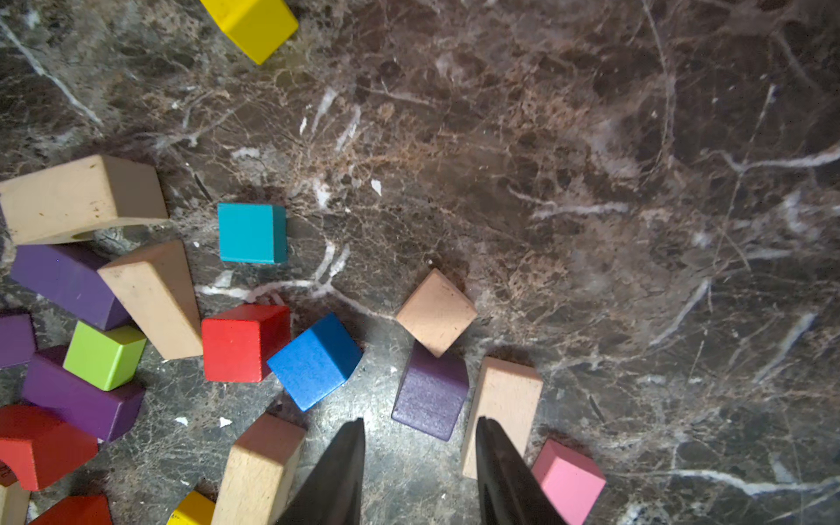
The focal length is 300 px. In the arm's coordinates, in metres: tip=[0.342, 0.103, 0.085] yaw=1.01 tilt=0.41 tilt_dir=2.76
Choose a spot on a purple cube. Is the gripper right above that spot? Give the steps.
Purple cube: at (430, 393)
Spot straight below the gripper: (425, 379)
Gap right in the picture ≈ 0.003 m
Gap up in the picture ≈ -0.006 m
Picture right, in the arm's axes = (cos(yaw), sin(yaw)) = (cos(1.01), sin(1.01)) = (0.532, 0.847)
Picture up, in the arm's axes = (-sin(yaw), cos(yaw)) = (-0.847, 0.532)
Move = gap right · picture right + gap up · picture up = 0.003 · (0.532, 0.847) + (-0.006) · (-0.847, 0.532) = (0.007, -0.001) m
New position = tip + move = (0.342, 0.103) + (0.007, -0.001) = (0.349, 0.102) m
Distance to move = √(0.007² + (-0.001)²) = 0.007 m
Lined up (within 0.02 m)? 0.007 < 0.02, so yes
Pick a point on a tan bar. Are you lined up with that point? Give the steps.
Tan bar: at (502, 409)
Spot straight below the gripper: (425, 379)
Gap right in the picture ≈ 0.040 m
Gap up in the picture ≈ -0.020 m
Picture right, in the arm's axes = (cos(yaw), sin(yaw)) = (cos(1.01), sin(1.01)) = (0.532, 0.847)
Picture up, in the arm's axes = (-sin(yaw), cos(yaw)) = (-0.847, 0.532)
Move = gap right · picture right + gap up · picture up = 0.040 · (0.532, 0.847) + (-0.020) · (-0.847, 0.532) = (0.038, 0.023) m
New position = tip + move = (0.342, 0.103) + (0.038, 0.023) = (0.380, 0.126) m
Distance to move = √(0.038² + 0.023²) = 0.044 m
Lined up (within 0.02 m)? 0.044 ≥ 0.02, so no
